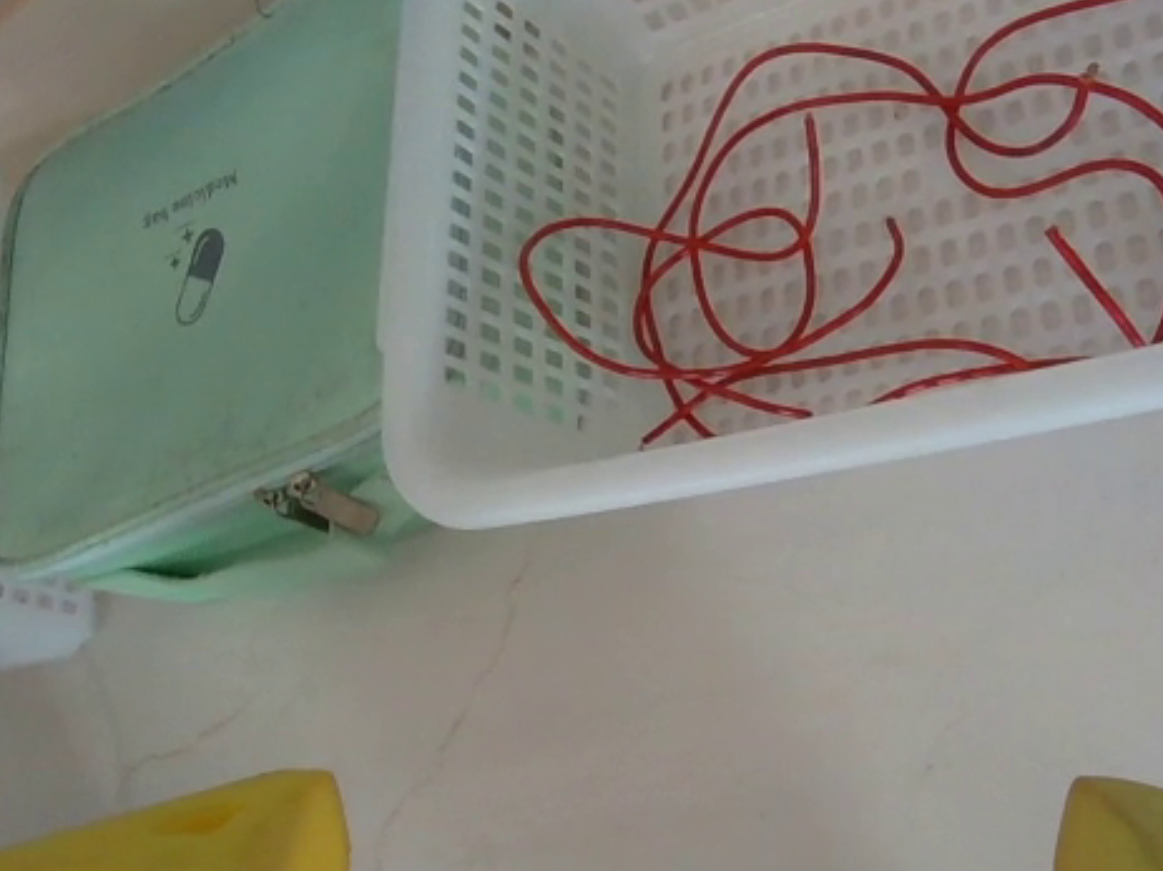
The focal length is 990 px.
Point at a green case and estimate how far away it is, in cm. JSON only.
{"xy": [194, 244], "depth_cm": 39.5}
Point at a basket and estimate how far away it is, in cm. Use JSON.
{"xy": [589, 3], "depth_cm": 38.8}
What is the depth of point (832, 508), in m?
0.334
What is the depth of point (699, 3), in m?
0.397
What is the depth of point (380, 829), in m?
0.381
